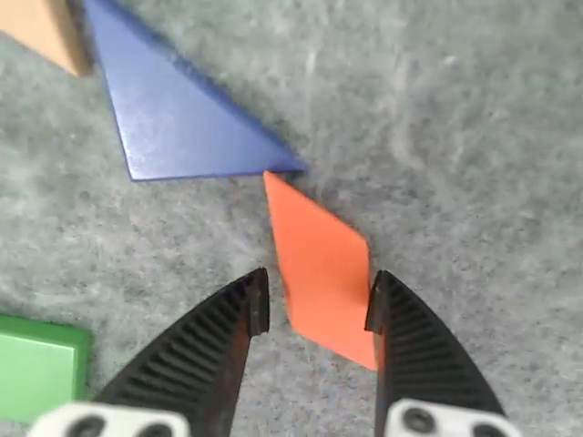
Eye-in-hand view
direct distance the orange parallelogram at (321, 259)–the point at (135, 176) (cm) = 6
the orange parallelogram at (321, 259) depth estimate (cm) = 12
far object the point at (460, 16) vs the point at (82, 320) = point at (82, 320)
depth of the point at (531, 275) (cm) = 13
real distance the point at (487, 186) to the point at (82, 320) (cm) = 13
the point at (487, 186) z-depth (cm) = 12
